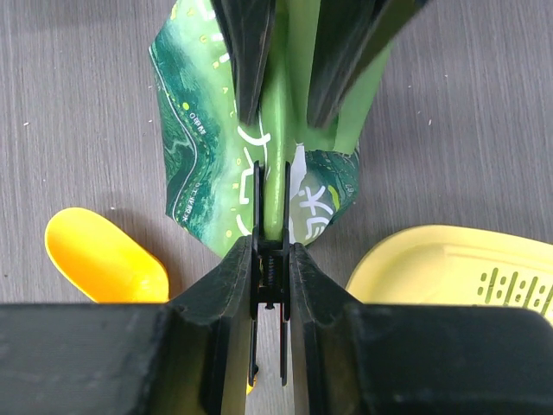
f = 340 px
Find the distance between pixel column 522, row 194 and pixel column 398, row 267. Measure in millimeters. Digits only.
185

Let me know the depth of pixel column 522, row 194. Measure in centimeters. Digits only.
31.8

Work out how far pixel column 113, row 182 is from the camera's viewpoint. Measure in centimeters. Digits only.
33.8

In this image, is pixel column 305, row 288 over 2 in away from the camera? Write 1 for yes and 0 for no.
1

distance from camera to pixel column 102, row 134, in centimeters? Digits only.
34.0

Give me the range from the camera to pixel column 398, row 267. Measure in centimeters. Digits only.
22.5

